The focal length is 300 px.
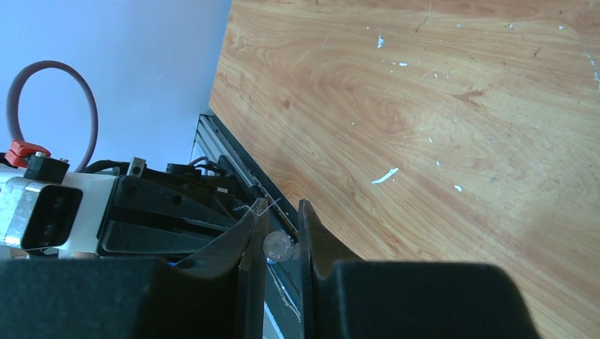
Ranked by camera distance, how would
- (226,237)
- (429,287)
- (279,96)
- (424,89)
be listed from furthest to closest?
1. (279,96)
2. (424,89)
3. (226,237)
4. (429,287)

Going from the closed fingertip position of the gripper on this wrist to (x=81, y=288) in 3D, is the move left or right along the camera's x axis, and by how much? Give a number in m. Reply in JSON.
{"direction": "left", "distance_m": 0.017}

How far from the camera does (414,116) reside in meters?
0.269

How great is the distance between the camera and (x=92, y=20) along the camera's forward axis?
58.8cm

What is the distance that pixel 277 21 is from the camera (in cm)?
48.4

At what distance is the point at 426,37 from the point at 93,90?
2.194 ft

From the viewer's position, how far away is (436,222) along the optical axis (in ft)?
0.806

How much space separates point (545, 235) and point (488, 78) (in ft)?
0.371

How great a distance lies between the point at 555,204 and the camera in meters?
0.184

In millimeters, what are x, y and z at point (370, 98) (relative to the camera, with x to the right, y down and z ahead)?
(75, -71, 313)

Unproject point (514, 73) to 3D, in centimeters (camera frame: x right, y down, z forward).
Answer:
(14.9, -6.4, 20.7)

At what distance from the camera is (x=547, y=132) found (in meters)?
0.189

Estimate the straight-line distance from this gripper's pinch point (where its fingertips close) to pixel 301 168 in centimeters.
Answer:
25.8

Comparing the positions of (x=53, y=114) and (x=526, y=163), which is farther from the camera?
(x=53, y=114)

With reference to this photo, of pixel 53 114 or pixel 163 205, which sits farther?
pixel 53 114

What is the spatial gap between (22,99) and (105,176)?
555 millimetres

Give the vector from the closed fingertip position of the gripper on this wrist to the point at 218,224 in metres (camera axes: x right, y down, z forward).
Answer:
(-0.053, 0.024, 0.080)

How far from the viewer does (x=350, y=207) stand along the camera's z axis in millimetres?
325

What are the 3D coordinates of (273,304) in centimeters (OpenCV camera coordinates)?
(-3.4, 19.4, 43.0)

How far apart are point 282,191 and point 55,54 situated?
1.761 ft

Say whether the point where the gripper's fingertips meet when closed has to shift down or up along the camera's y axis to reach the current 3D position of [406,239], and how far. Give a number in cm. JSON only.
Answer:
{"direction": "down", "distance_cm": 4.4}

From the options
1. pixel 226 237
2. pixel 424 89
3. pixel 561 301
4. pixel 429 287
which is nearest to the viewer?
pixel 429 287

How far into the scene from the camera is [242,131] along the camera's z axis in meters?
0.569

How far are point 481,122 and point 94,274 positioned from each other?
0.251 m

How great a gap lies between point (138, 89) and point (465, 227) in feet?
2.309

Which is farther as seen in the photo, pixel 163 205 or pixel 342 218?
pixel 342 218

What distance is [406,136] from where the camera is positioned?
0.275 meters
